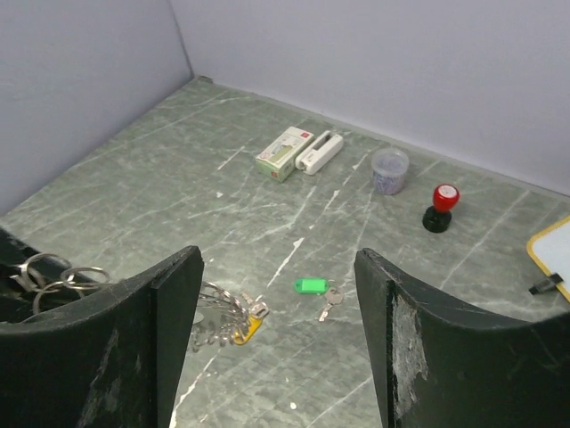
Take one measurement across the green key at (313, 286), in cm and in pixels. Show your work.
Physical size ≈ 4.7 cm
Edges: (295, 286), (328, 286)
Apparent size = 328 - 295 = 33 px
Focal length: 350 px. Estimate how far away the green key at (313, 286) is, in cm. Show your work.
Depth = focal length * physical size / apparent size = 350 * 4.7 / 33 = 49.8 cm
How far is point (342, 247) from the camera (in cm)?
54.1
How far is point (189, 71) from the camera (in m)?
0.911
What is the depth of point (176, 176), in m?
0.668
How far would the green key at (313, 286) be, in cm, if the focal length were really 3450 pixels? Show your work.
Depth = focal length * physical size / apparent size = 3450 * 4.7 / 33 = 491.4 cm
